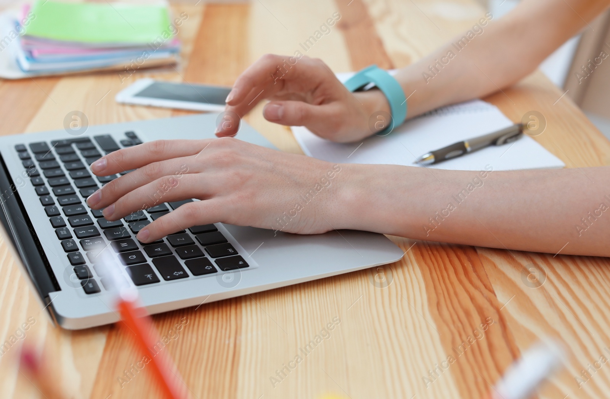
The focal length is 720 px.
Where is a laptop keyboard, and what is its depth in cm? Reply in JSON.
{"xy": [115, 234], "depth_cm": 44.6}
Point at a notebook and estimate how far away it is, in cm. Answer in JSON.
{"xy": [437, 139], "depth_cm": 58.3}
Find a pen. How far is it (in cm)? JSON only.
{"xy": [472, 145], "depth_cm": 55.8}
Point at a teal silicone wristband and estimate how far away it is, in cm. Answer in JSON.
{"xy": [386, 89], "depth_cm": 60.4}
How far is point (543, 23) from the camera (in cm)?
66.0
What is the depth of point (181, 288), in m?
0.412
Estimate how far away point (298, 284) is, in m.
0.437
